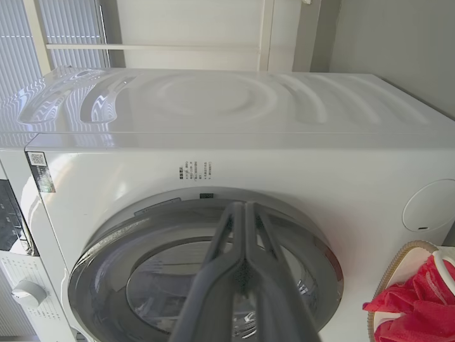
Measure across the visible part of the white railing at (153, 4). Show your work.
Real size ≈ 77.2 cm
Opposite edges: (23, 4), (274, 4)
Size in the image = 274 - 23 = 251 px
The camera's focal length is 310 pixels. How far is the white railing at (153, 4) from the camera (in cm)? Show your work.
Distance = focal length · real size / size in the image = 310 · 77.2 / 251 = 95.3 cm
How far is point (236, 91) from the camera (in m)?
0.62
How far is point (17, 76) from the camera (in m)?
1.11
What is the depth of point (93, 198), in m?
0.44
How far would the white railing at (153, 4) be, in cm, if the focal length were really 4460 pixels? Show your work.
Distance = focal length · real size / size in the image = 4460 · 77.2 / 251 = 1371.8 cm
